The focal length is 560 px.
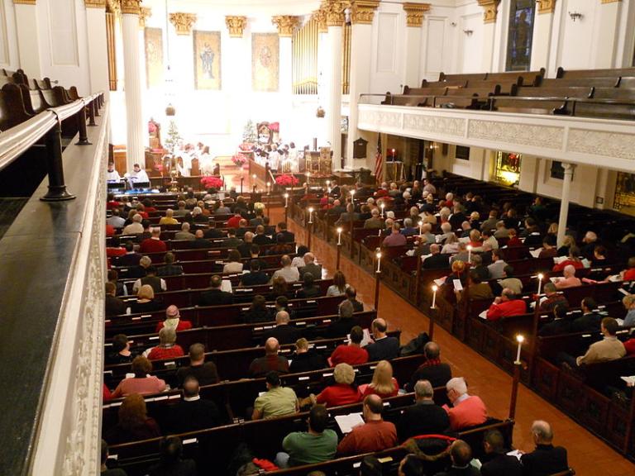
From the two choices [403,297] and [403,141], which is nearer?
[403,297]

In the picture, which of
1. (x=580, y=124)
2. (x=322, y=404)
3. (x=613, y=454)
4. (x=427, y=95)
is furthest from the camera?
(x=427, y=95)

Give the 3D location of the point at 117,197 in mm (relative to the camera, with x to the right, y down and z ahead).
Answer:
(-5781, -1185, 16266)

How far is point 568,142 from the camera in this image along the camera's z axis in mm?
12227

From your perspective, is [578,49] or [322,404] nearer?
[322,404]

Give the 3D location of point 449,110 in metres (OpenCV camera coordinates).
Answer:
(3.88, -3.76, 16.55)

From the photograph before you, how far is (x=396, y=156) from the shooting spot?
24.2 meters

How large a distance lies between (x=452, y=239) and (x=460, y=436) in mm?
7038

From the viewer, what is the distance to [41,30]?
728 inches

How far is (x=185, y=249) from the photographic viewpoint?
37.7 ft

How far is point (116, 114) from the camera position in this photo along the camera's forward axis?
22156mm

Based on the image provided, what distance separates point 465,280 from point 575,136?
4798mm

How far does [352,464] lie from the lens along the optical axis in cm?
480

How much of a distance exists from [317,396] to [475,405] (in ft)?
5.48

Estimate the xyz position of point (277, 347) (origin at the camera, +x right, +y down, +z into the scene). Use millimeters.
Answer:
(-460, 1257, 6445)

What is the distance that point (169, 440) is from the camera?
4297mm

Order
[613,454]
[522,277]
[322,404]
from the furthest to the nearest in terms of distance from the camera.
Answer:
[522,277]
[613,454]
[322,404]

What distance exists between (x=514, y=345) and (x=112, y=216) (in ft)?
30.1

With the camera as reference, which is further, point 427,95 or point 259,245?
point 427,95

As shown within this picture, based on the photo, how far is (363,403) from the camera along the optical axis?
548cm

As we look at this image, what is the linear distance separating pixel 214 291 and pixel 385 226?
6.26m

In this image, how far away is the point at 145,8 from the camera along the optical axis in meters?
25.5

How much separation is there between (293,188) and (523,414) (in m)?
13.7
